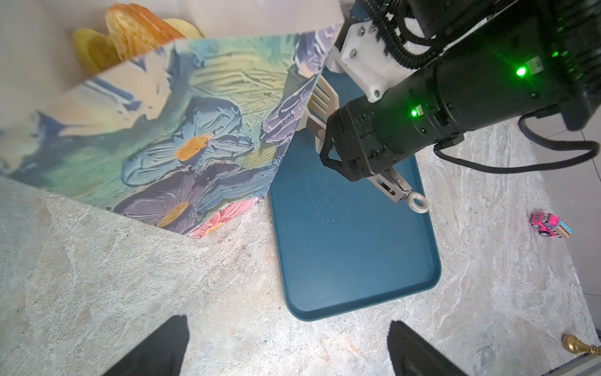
The range offset of point (80, 292) beyond point (276, 129) is 0.12 meters.
Comparing how far point (472, 23) and point (196, 45) are from the camera, the nearer is point (196, 45).
The paper bag located at (156, 130) sits 0.08 meters from the camera.
Of point (86, 34) and point (188, 371), the one sitting further away is point (188, 371).
